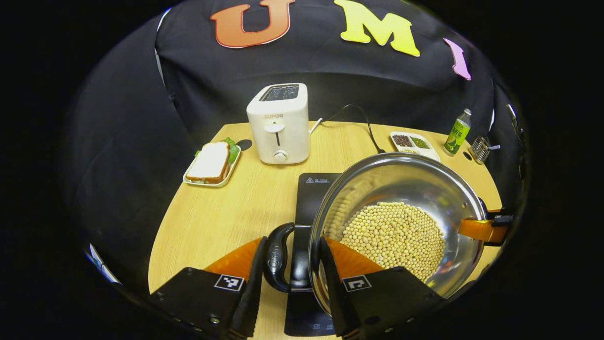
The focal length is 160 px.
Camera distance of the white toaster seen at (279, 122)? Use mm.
271 mm
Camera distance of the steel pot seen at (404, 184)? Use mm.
195 mm
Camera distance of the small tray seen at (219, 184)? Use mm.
303 mm
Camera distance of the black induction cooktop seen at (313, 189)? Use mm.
255 mm
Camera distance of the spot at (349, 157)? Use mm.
377 mm
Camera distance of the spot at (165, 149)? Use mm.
441 mm
